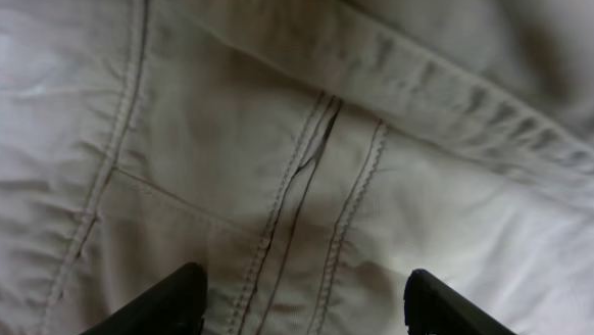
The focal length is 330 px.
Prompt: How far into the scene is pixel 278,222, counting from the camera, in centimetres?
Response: around 10.3 centimetres

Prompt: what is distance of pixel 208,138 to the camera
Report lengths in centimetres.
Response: around 10.0 centimetres

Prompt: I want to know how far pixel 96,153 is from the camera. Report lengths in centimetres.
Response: around 10.0 centimetres

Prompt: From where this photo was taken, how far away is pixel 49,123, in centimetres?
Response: around 10.0 centimetres

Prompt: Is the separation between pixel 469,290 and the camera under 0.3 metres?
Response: yep

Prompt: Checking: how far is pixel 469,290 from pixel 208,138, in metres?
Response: around 0.097 metres

